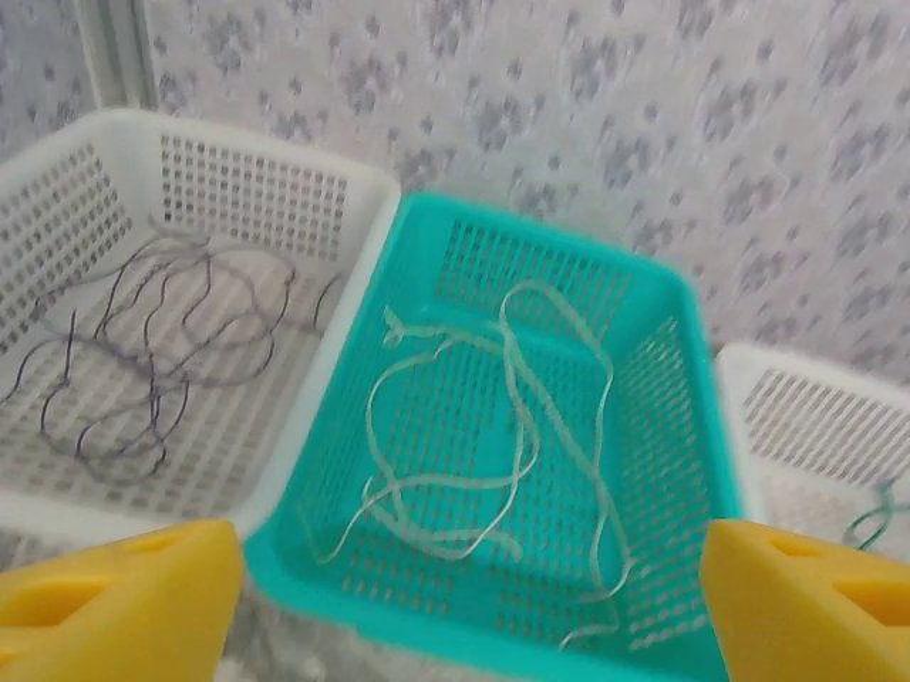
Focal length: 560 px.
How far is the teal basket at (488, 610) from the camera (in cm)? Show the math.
Actual span ≈ 25.2 cm
Edges: (324, 393), (739, 509)
Span in the image = √((739 - 324)² + (509 - 393)²) = 431 px
Depth = focal length · actual span / span in the image = 560 · 25.2 / 431 = 32.7 cm
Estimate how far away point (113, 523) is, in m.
0.24
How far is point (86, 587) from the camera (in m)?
0.07
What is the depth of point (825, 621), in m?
0.06
